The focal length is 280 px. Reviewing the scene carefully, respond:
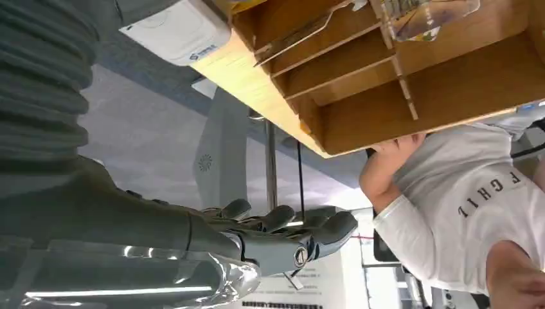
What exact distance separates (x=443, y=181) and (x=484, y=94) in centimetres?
67.9

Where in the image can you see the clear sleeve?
(431, 13)

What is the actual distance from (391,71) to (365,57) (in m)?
0.07

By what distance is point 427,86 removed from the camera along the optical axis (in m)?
0.27

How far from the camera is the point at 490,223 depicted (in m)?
0.74

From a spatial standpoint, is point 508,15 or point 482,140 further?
point 482,140

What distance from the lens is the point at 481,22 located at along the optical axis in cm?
23.4

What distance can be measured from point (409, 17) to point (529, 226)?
804mm

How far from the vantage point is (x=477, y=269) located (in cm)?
72.3

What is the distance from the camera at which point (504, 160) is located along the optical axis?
82.9cm

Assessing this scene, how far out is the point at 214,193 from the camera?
139.2 centimetres

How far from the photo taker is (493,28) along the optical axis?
236 mm

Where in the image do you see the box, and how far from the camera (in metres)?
(385, 109), 0.287 metres

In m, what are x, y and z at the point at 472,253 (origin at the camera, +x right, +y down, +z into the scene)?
(0.531, 0.260, 0.734)

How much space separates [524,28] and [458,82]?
6.1 cm

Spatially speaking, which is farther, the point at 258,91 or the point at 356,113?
the point at 258,91

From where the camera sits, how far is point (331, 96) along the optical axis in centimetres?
32.3

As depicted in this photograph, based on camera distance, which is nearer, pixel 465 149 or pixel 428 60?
pixel 428 60

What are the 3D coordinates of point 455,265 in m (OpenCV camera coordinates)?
(0.489, 0.291, 0.735)
